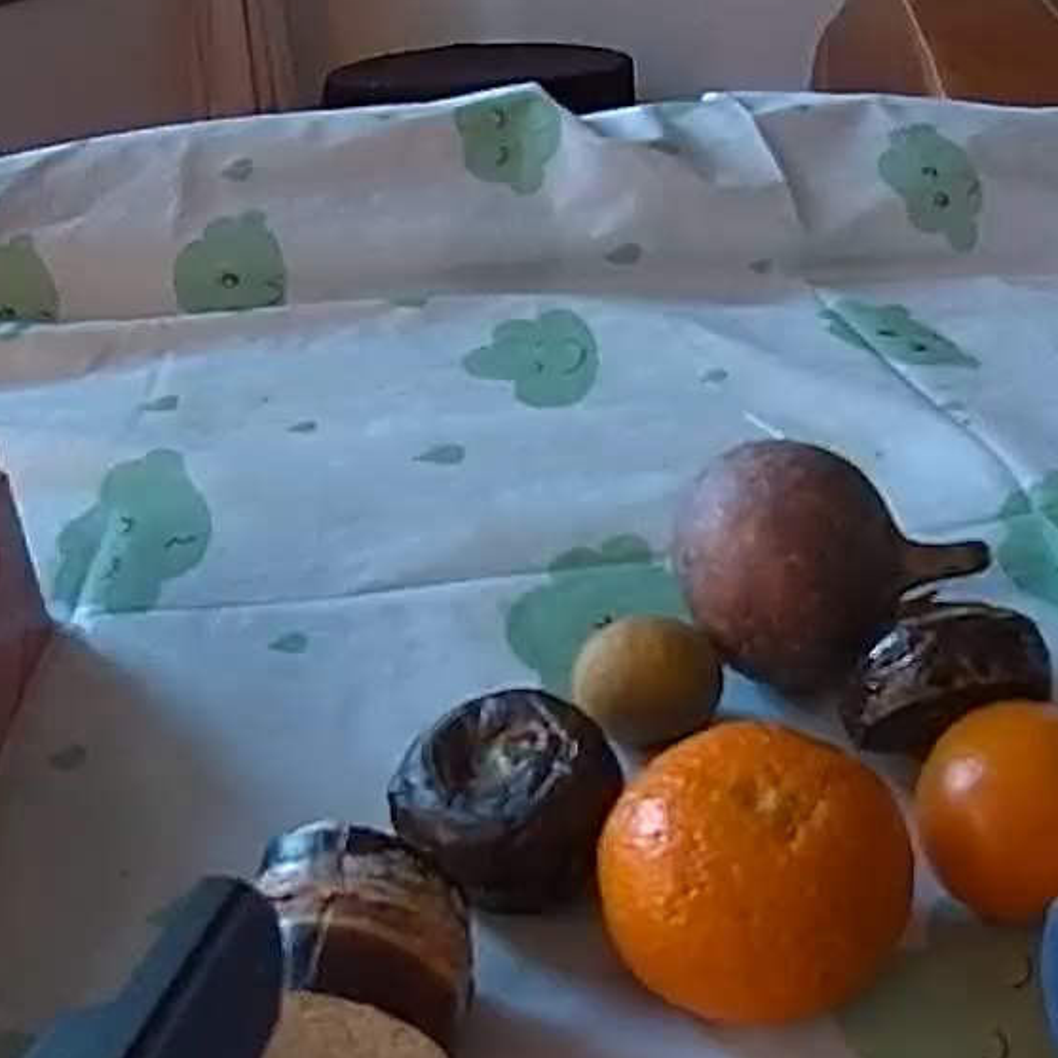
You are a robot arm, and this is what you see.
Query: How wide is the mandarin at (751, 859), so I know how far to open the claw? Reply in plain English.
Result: The width of the mandarin at (751, 859) is 4.4 centimeters.
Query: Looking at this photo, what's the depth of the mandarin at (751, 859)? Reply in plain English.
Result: The mandarin at (751, 859) lies at roughly 15.0 centimeters from the camera.
